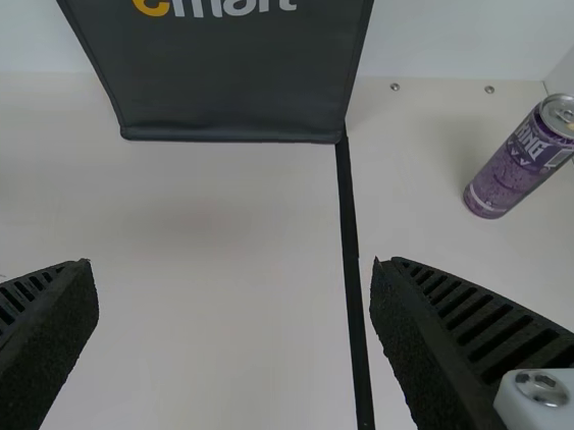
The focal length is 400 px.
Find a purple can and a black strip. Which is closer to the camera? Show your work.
Purple can: at (527, 159), depth ≈ 39.2 cm
Black strip: at (351, 255), depth ≈ 47.1 cm
Depths: 39.2 < 47.1
Closer: purple can
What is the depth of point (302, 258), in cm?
46.8
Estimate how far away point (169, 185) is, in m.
0.508
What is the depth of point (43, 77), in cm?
58.5
